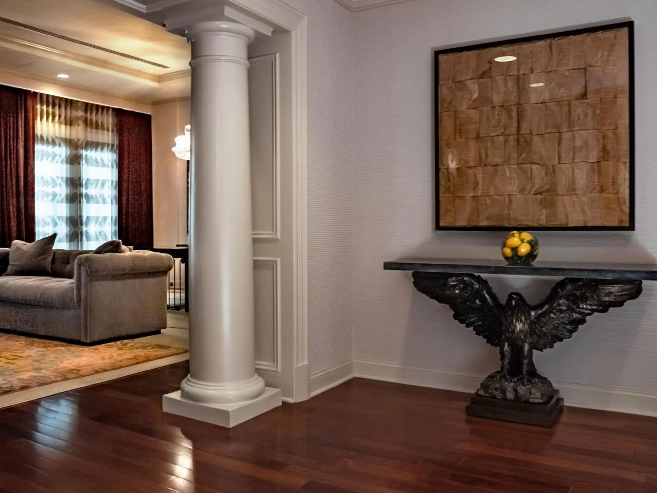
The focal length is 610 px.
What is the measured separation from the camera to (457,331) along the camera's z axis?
381 cm

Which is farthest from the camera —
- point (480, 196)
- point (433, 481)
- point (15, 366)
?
point (15, 366)

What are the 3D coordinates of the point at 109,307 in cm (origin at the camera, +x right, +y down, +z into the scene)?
(-191, 53, 529)

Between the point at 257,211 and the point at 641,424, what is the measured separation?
241cm

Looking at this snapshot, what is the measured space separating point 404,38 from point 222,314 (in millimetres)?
2161

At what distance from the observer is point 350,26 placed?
414 cm

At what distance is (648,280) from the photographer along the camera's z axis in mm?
2955

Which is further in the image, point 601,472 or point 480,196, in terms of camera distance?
point 480,196

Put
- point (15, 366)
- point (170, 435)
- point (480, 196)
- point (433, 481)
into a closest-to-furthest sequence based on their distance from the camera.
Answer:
point (433, 481)
point (170, 435)
point (480, 196)
point (15, 366)

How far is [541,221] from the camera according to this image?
3.50 metres

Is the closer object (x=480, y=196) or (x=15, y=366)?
(x=480, y=196)

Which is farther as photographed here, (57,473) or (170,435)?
(170,435)

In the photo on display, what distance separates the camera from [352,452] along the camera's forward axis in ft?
8.95

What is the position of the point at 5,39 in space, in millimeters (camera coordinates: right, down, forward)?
(-3291, -2112, 6218)

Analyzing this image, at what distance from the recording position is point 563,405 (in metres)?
3.45

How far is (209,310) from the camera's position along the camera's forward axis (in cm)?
328

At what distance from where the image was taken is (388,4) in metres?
4.02

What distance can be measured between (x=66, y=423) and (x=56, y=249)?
12.8 feet

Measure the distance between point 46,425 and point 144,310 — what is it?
2557 mm

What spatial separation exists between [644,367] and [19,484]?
309cm

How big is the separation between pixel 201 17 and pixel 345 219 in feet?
5.16

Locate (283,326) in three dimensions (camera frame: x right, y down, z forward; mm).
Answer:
(-271, 477, 3625)

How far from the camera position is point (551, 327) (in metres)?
3.20
